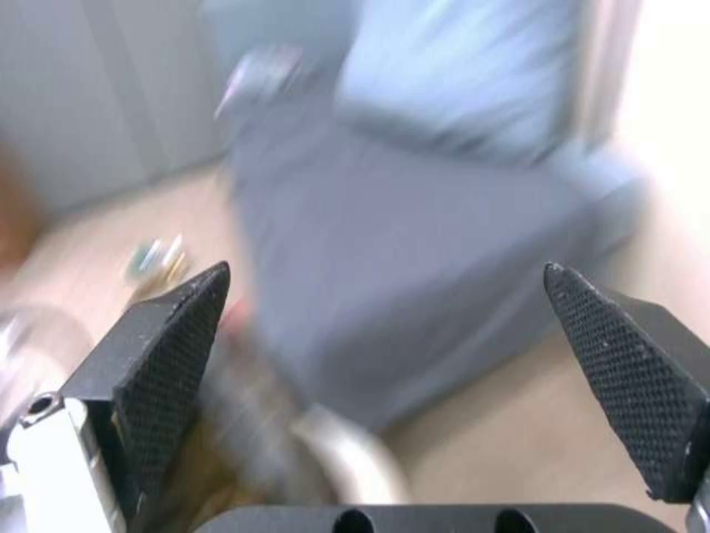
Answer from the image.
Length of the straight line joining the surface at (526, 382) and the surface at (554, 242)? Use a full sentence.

The real-world distance between the surface at (526, 382) and the surface at (554, 242) is approximately 0.226 m.

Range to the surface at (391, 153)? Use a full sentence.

The distance from the camera to the surface at (391, 153) is 0.613 m.

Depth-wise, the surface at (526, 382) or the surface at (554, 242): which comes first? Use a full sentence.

For the surface at (526, 382) versus the surface at (554, 242), closer to the camera is the surface at (554, 242).

